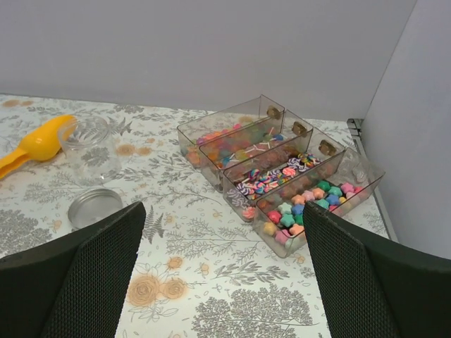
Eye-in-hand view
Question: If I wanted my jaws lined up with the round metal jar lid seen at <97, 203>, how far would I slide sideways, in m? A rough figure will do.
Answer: left: 0.22 m

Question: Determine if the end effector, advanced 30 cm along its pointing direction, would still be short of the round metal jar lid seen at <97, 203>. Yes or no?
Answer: no

